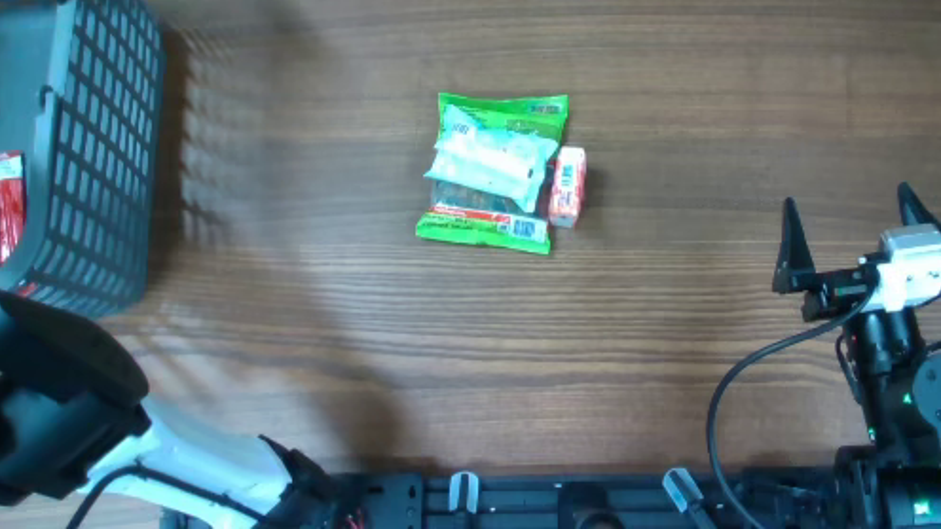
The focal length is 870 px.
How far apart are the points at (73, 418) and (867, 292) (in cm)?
55.4
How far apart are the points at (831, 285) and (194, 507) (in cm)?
49.9
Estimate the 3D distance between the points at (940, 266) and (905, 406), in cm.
15.2
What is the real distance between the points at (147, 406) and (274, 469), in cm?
16.6
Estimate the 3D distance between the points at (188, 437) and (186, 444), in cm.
1.4
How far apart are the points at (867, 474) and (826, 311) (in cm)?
12.9
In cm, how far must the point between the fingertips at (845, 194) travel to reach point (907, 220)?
5.7
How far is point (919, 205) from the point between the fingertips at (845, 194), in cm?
5.9
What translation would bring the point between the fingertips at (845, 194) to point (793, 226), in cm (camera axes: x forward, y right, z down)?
-2.5, -5.1, 2.6
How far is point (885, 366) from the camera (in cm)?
66.6
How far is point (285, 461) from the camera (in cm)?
69.8
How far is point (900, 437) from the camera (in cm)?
63.9
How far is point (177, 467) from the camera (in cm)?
56.4
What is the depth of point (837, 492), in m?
0.699
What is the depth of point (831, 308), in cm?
69.3
